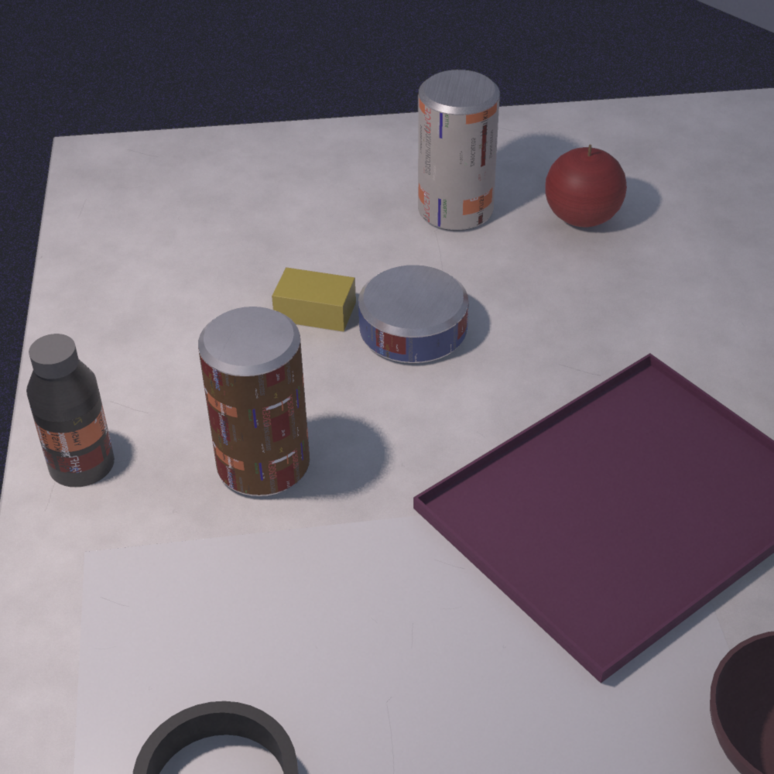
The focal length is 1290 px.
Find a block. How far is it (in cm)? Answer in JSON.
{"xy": [315, 298], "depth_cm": 100.6}
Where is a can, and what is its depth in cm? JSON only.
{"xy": [255, 399], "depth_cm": 82.5}
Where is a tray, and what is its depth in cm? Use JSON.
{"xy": [615, 512], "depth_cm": 87.4}
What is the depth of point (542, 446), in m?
0.920
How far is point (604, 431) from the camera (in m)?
0.930
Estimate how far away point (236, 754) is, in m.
0.749
